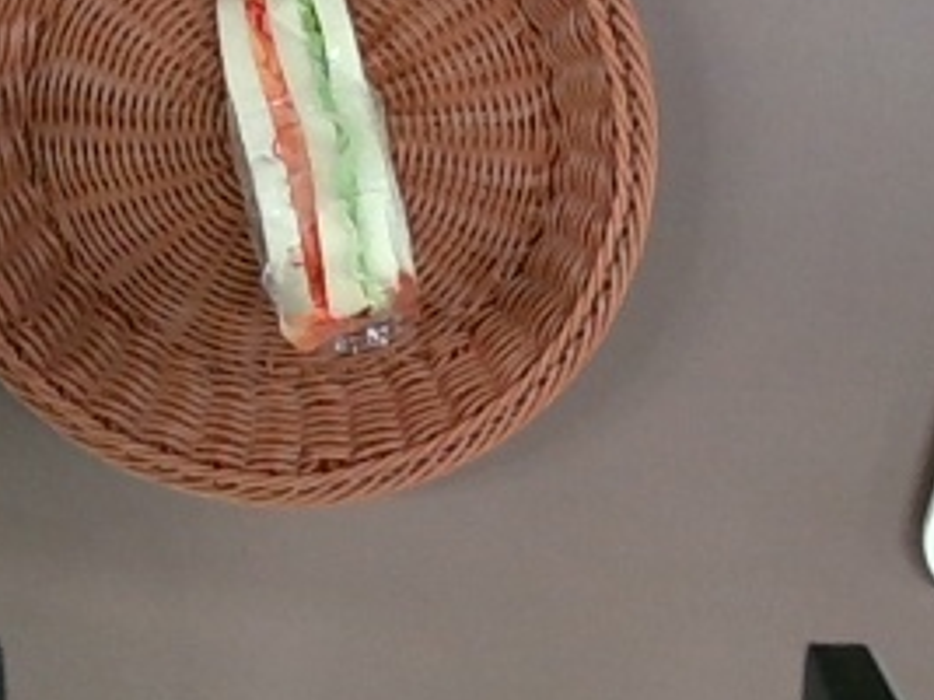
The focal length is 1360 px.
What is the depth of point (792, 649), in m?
0.634
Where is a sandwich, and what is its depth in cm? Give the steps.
Location: (309, 120)
Edge pixels: (242, 173), (385, 144)
Size in the image = sqrt((385 - 242)^2 + (173 - 144)^2) = 146 px
Real size: about 5.2 cm
Distance from the camera = focal length * real size / size in the image = 1360 * 5.2 / 146 = 48.4 cm
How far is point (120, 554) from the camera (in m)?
0.620
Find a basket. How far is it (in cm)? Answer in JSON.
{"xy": [68, 155], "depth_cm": 56.5}
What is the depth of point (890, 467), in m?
0.612
